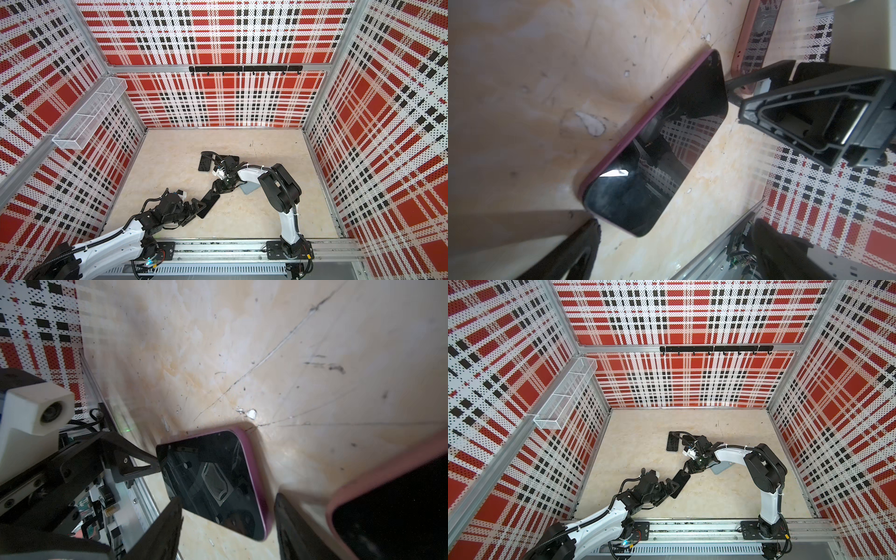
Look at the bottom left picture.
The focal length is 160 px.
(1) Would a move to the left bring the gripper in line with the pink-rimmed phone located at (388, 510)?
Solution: No.
